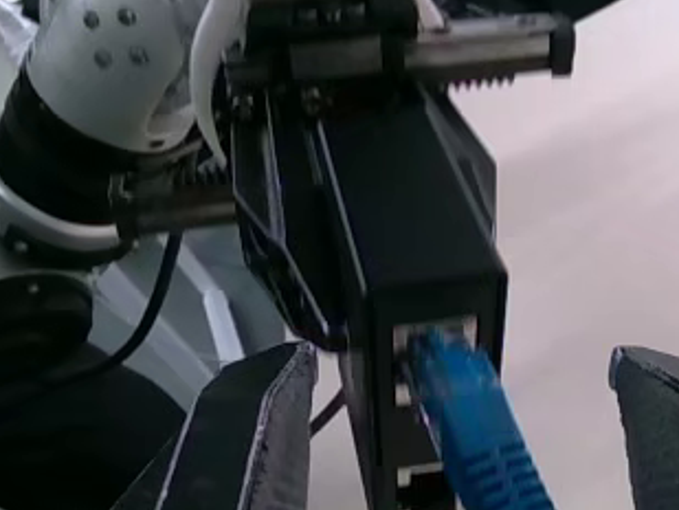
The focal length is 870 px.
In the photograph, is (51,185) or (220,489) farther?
(51,185)

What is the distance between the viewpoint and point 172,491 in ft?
0.226

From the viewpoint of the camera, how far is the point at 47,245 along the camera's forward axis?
302 mm

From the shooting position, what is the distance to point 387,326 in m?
0.115

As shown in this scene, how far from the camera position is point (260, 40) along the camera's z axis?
164mm

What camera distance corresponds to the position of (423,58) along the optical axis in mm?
170

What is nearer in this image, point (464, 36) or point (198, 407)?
point (198, 407)

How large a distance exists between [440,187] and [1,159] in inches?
8.09

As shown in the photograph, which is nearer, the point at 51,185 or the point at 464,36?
the point at 464,36

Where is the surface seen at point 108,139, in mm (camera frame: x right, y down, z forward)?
(-71, -35, 278)

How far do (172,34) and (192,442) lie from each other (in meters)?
0.197

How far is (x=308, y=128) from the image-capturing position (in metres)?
0.154

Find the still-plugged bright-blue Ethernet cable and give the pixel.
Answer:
(477, 458)

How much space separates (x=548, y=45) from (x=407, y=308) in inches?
3.31

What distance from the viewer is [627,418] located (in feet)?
0.321

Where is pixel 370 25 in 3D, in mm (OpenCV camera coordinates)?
(6, -44, 170)

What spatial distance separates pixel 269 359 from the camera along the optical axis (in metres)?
0.098

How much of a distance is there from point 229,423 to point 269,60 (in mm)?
102
